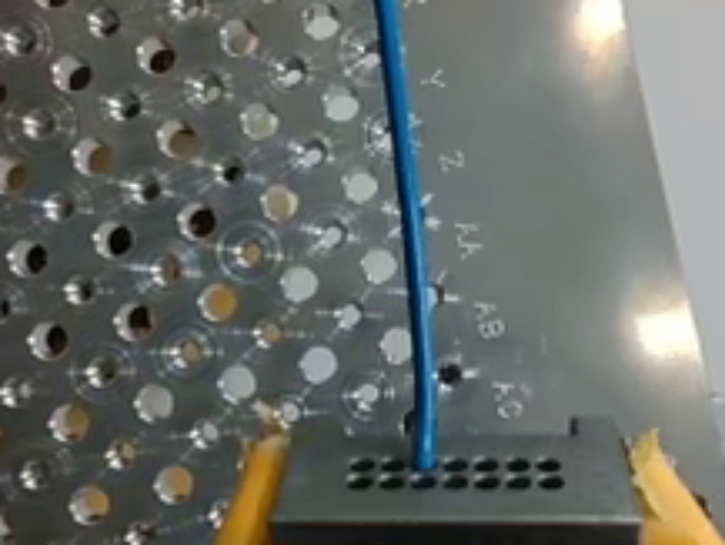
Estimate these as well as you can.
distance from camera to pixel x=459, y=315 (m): 0.24
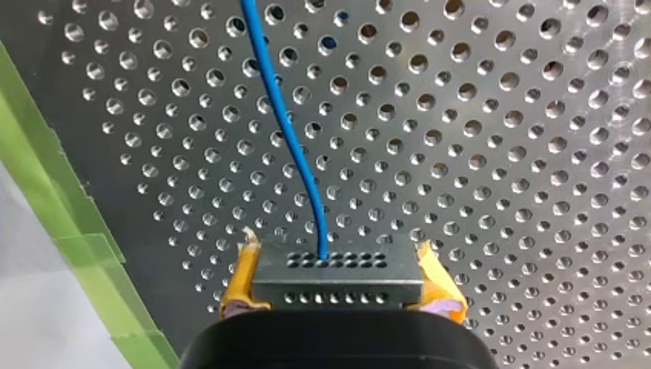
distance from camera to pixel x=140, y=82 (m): 0.24
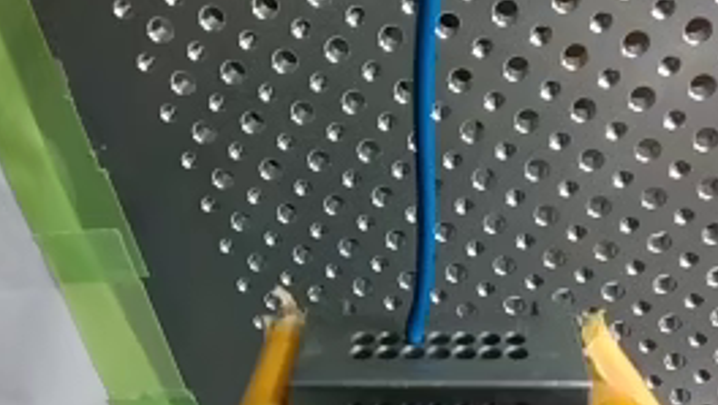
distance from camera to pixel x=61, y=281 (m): 0.37
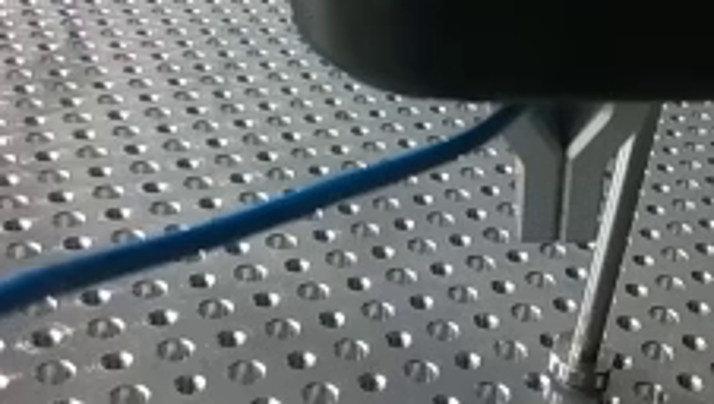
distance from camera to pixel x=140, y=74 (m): 0.41
